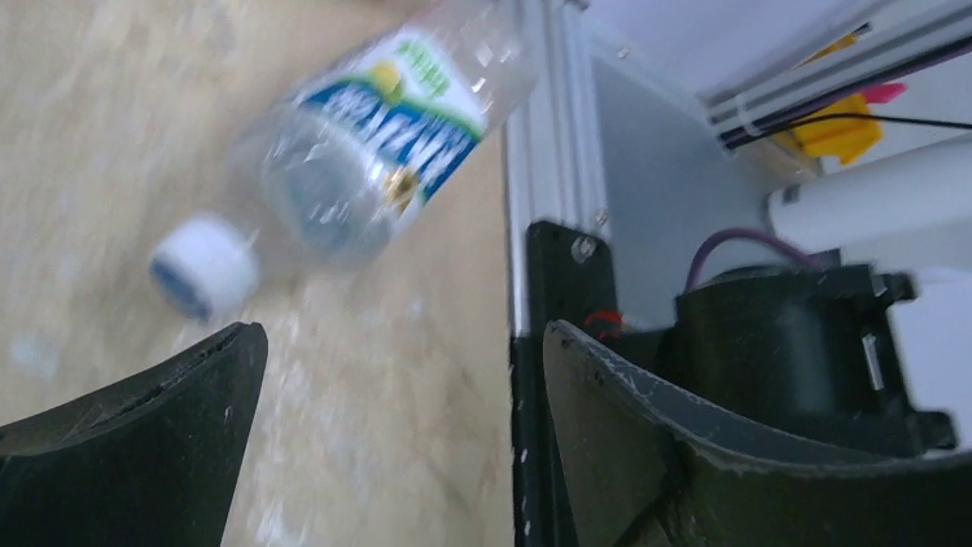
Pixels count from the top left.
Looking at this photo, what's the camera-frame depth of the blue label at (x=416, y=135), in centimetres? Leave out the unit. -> 20.5
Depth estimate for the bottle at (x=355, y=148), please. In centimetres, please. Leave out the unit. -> 18.4
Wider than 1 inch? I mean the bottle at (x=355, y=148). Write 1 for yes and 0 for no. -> 1
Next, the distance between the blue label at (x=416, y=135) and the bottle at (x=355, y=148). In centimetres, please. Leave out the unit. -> 3.0
